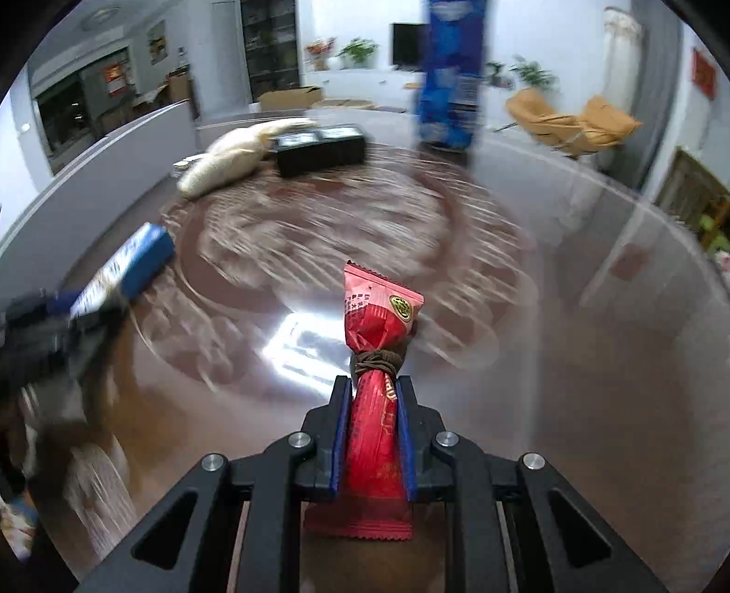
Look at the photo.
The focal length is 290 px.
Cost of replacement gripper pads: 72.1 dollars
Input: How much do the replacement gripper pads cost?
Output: 72.1 dollars
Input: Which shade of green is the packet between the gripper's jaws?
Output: Red
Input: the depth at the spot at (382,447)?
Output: ~0.089 m
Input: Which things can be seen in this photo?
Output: There is a red packet, a blue-and-white item, a pale elongated object, a dark box, a tall blue container, a tan chair and some plants.
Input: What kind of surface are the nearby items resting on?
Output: They are on a shiny brown tabletop with a pale swirling pattern.
